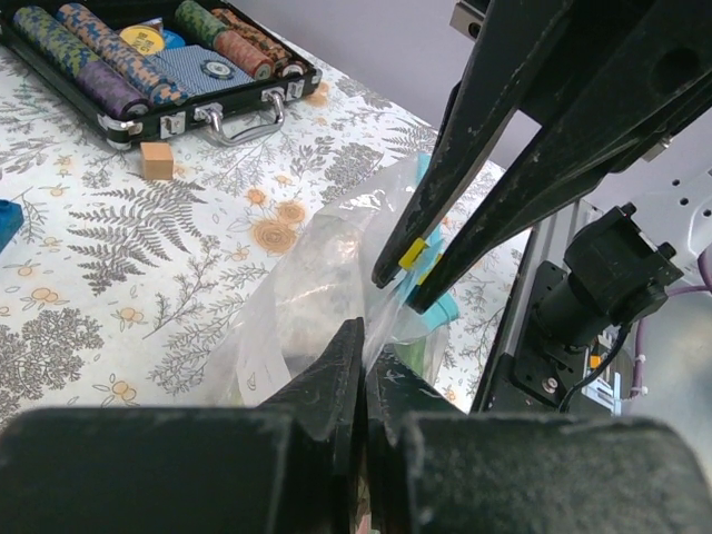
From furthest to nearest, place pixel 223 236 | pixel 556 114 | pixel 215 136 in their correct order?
pixel 215 136, pixel 223 236, pixel 556 114

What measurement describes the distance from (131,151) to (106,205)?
0.080 meters

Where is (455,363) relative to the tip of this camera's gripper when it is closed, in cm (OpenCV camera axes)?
(9.0, 6.8, 28.7)

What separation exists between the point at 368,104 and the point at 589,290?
0.423m

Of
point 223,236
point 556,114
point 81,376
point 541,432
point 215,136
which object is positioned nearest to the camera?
point 541,432

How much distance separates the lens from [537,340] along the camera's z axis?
0.473 m

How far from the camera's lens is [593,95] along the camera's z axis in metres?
0.098

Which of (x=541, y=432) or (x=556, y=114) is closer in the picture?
(x=541, y=432)

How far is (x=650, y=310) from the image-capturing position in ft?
1.320

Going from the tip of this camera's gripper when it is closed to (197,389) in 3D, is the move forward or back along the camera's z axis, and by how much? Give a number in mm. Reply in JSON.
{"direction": "forward", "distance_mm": 193}

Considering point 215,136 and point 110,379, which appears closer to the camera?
point 110,379

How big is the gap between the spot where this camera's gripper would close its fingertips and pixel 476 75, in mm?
80

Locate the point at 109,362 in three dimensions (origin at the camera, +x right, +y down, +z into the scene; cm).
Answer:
(-17.1, 6.6, 33.4)

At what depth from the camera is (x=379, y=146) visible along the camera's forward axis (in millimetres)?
638

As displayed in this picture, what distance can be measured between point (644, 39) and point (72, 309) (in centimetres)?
37.6

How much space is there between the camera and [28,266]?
1.185 feet

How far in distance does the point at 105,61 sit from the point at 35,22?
0.072 metres

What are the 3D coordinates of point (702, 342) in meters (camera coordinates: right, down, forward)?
(0.437, 0.095, 0.584)

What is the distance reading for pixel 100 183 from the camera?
437 millimetres

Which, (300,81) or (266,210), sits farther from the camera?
(300,81)

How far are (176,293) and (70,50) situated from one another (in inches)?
11.16

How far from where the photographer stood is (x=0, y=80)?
1.578ft

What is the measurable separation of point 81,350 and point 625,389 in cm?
49.9

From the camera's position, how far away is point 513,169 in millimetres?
110

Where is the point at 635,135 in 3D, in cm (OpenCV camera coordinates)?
(7.6, -3.6, 12.7)

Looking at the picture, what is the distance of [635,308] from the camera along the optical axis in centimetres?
39.9

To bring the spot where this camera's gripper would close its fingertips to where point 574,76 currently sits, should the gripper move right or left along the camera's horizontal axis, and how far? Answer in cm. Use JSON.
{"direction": "right", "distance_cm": 4.5}
